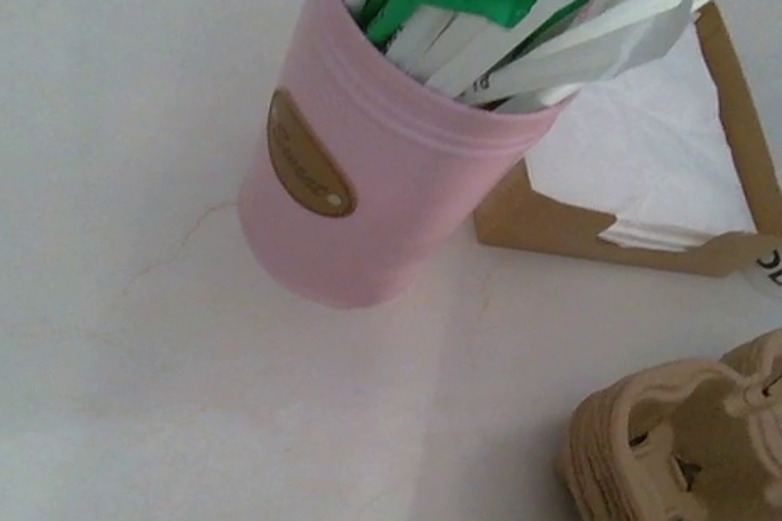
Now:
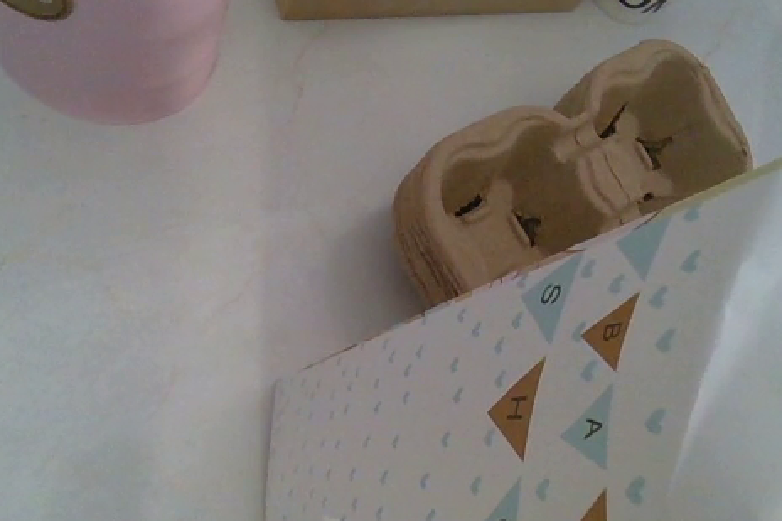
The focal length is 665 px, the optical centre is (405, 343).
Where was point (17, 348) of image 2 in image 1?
[196, 491]
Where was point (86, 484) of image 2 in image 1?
out of view
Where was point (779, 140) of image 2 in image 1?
out of view
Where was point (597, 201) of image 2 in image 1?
[766, 460]
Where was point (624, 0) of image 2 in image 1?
[774, 277]
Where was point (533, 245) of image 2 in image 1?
[689, 490]
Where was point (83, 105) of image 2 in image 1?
[308, 284]
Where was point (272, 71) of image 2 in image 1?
[464, 284]
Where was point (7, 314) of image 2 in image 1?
[196, 457]
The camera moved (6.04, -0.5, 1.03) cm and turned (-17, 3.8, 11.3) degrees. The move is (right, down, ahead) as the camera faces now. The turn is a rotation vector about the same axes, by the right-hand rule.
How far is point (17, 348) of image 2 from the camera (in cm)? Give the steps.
Same point in image 1: (196, 491)
Lens distortion: small
Without the rotation = (196, 491) rotated by (17, -3.8, -11.3) degrees = (167, 335)
Disparity in x = 167 - 17 = 150 px
Pixels from centre = 167 - 405 = -238 px
Depth = (focal length * move right - pixels from centre * move ahead) / disparity = (665 * 6.04 - (-238) * 1.03) / 150 = (4016.6 - (-245.14)) / 150 = 4261.74 / 150 = 28.4 cm
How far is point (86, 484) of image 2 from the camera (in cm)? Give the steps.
Same point in image 1: out of view, so can't triangulate
Estimated depth: about 27.9 cm
